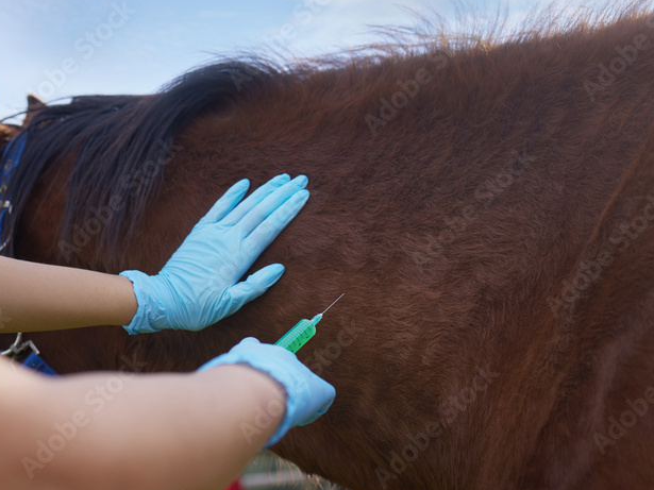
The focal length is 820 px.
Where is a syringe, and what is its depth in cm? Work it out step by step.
Position in the image: (303, 331)
Edge pixels: (280, 347), (345, 294)
Span in pixels = sqrt((345 - 280)^2 + (347 - 294)^2) = 84 px
True span ≈ 6.8 cm
Distance from the camera = focal length * true span / span in pixels = 820 * 6.8 / 84 = 66.4 cm
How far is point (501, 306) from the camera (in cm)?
62.6
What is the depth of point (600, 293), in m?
0.574
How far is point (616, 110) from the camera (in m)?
0.634
